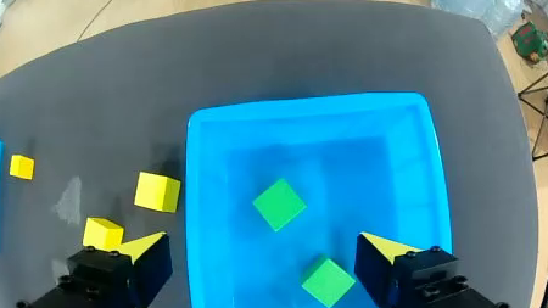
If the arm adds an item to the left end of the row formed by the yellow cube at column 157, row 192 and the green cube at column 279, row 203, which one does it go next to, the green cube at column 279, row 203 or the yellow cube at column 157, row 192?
the yellow cube
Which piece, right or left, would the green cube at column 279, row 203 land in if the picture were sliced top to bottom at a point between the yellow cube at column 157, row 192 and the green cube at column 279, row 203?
right
